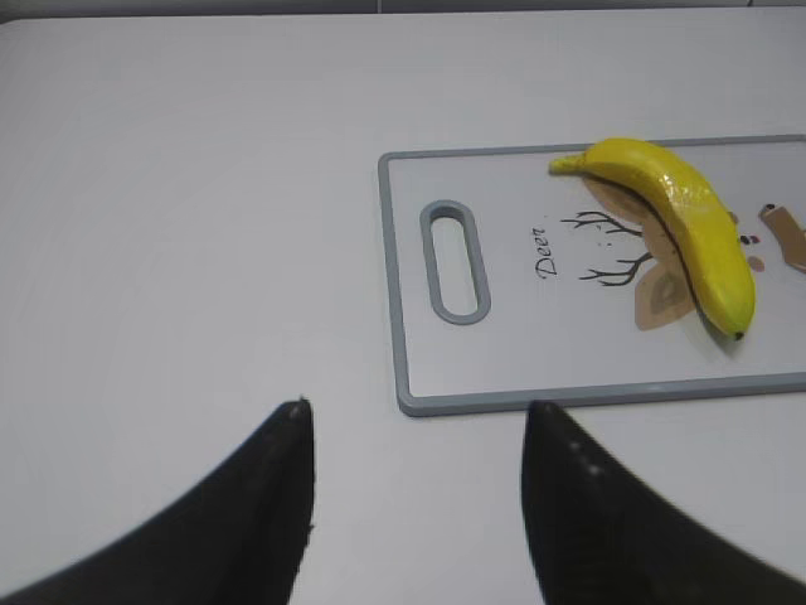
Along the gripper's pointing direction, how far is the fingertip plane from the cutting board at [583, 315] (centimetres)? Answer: Approximately 27.4 centimetres.
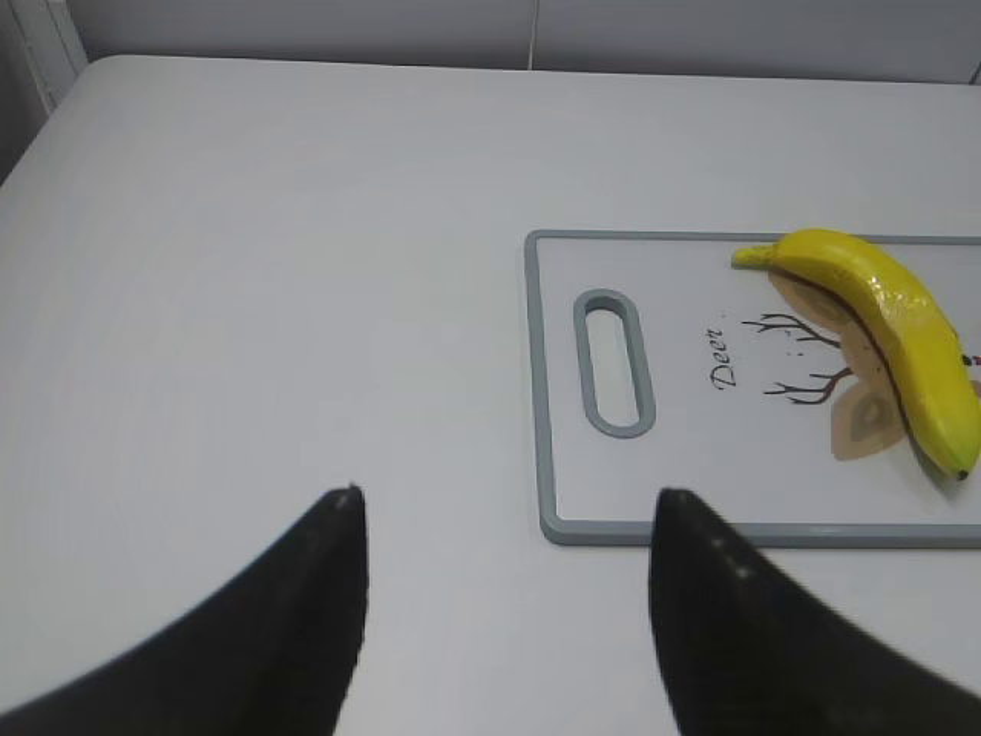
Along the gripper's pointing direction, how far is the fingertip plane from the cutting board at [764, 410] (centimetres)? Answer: Approximately 28.5 centimetres.
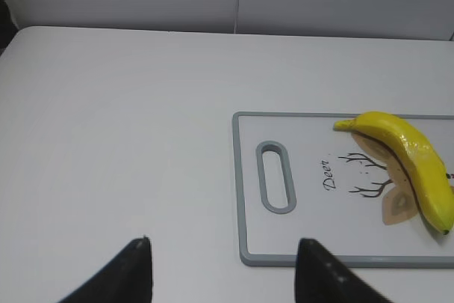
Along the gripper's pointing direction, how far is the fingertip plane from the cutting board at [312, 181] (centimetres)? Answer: Approximately 30.7 centimetres.
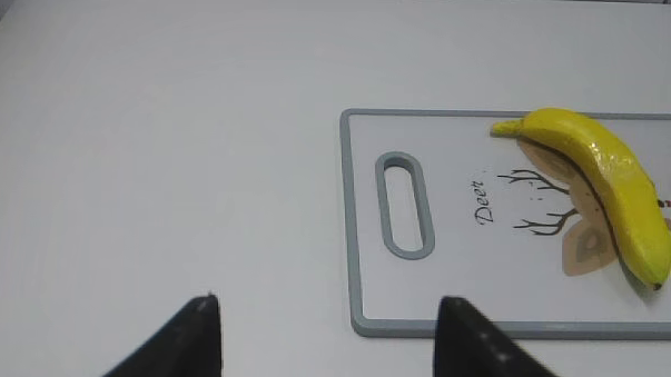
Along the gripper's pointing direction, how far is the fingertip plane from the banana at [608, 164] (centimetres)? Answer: Approximately 32.0 centimetres.
